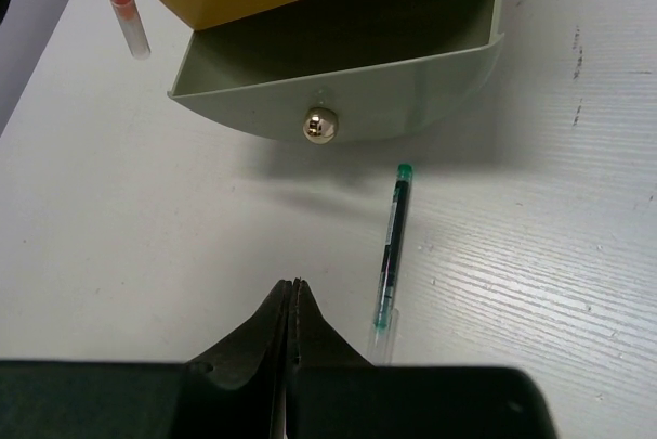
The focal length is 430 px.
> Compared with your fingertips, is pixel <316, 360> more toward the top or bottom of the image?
bottom
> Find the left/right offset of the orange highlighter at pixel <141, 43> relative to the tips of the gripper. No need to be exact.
9 cm left
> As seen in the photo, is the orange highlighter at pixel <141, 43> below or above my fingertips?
above
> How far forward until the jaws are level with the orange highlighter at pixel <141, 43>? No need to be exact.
15 cm
